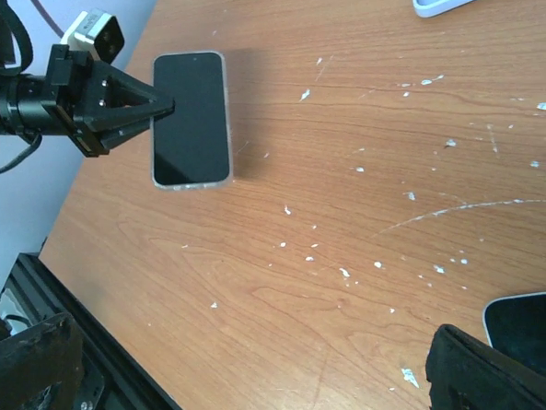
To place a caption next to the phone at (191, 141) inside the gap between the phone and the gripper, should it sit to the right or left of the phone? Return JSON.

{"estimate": "right"}

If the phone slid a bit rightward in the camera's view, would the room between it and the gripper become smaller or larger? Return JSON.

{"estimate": "smaller"}

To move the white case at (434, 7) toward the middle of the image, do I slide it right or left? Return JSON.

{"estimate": "left"}

